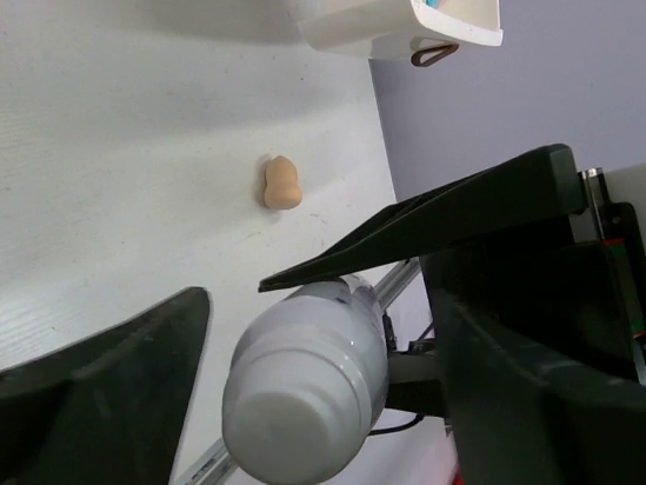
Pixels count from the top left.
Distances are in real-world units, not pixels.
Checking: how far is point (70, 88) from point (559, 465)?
Around 0.357 meters
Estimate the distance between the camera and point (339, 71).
Around 0.627 meters
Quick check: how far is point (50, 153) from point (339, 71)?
Around 0.417 meters
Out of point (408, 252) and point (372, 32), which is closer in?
Point (408, 252)
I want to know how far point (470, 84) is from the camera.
Around 0.704 meters
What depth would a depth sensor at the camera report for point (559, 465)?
Around 0.061 meters
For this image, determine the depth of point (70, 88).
Around 0.319 meters
